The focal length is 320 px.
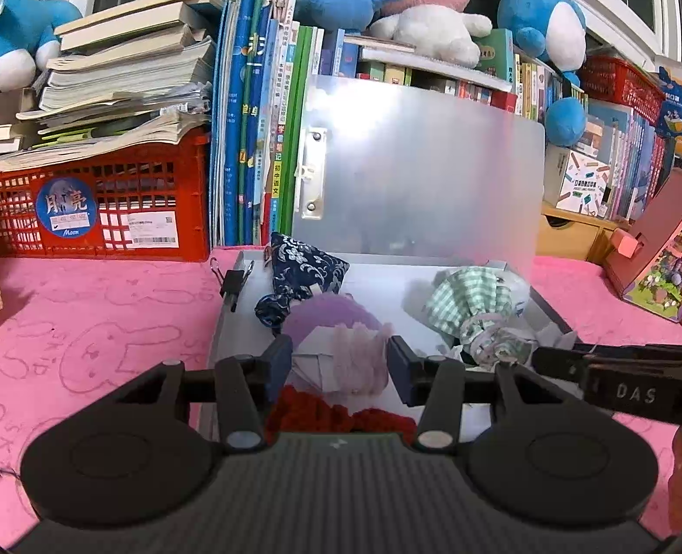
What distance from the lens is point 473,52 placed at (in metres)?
0.32

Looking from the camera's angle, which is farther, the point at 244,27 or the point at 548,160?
the point at 548,160

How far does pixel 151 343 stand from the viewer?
22.2 centimetres

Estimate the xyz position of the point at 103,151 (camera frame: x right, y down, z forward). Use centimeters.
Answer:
(-18.5, -9.6, 18.9)

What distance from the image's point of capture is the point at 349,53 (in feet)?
0.97

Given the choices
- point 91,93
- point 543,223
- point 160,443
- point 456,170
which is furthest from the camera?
point 543,223

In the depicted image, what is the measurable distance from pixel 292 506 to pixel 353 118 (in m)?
0.34

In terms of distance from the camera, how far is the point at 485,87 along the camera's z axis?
33.9cm

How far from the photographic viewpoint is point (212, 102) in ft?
0.89

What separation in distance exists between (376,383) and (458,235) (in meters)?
0.26

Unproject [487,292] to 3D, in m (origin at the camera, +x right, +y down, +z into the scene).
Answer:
(0.118, 0.013, 0.243)

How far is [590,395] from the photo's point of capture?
119 millimetres

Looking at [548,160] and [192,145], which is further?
[548,160]

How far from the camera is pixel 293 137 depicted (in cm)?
31.9

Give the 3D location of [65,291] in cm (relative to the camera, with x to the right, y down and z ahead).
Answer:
(-28.7, 1.8, 24.7)

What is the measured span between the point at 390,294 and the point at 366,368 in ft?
0.49

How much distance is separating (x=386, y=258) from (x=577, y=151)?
0.39 m

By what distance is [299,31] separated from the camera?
0.878ft

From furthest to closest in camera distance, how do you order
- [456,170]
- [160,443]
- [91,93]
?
[456,170]
[91,93]
[160,443]

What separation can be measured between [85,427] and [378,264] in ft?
0.94

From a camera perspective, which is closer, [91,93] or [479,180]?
[91,93]

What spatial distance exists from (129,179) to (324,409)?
0.987ft

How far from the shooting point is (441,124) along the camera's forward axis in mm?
330
